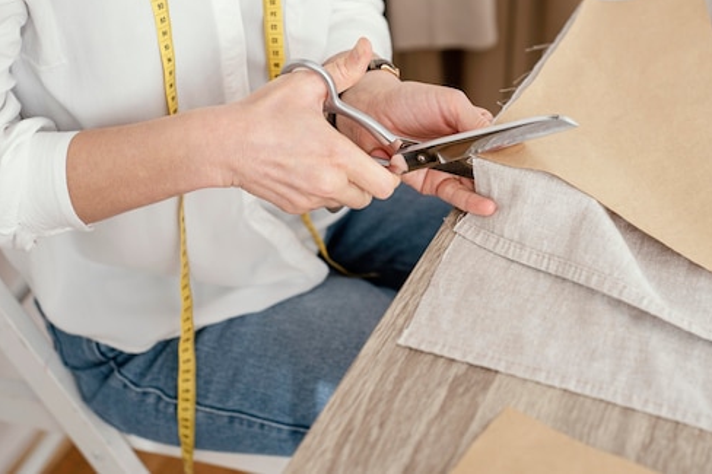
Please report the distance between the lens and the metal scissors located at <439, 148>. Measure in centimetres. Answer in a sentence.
From the viewpoint of this photo, the metal scissors located at <439, 148> is 110.1 centimetres away.

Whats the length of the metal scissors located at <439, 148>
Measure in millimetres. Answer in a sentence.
The estimate for the length of the metal scissors located at <439, 148> is 225 millimetres.

